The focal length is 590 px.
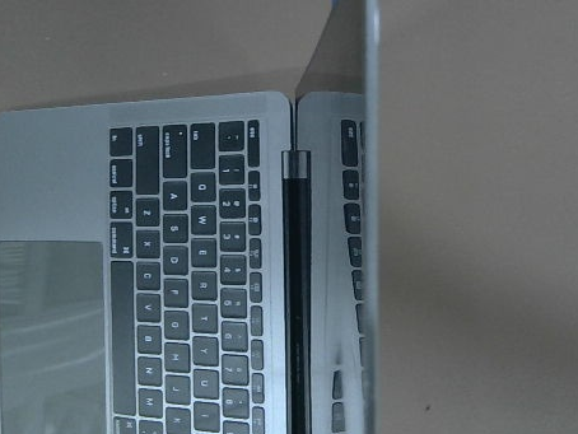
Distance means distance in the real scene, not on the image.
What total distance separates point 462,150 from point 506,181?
0.031 metres

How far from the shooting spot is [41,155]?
39.6cm

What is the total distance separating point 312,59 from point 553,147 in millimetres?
153

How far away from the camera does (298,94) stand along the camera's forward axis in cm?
36.6

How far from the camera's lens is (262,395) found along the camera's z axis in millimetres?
366

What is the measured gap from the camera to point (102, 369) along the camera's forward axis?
1.288 ft

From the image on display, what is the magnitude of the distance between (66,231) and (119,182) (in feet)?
0.159

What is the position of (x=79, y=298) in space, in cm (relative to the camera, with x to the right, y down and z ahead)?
(-13.6, 5.3, 39.4)

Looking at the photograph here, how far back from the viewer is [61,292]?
39.7 cm

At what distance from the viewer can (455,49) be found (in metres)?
0.344

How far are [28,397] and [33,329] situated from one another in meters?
0.047

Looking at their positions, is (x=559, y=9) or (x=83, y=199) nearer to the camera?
(x=559, y=9)

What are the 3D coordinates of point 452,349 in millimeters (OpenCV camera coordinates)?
(98, 79, 353)

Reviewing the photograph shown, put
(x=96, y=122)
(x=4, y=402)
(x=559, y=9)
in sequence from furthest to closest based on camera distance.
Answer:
(x=4, y=402) > (x=96, y=122) > (x=559, y=9)

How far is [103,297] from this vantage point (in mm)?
389

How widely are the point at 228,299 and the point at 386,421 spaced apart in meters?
0.122

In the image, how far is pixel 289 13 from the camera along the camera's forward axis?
365 millimetres

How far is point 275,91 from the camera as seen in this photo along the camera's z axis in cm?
36.8

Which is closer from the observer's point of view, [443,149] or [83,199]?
[443,149]

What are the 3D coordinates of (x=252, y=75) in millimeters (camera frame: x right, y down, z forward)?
(-23, -89, 371)

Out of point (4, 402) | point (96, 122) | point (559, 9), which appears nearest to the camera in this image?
point (559, 9)

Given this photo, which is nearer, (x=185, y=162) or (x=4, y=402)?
(x=185, y=162)

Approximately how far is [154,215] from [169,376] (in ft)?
0.333
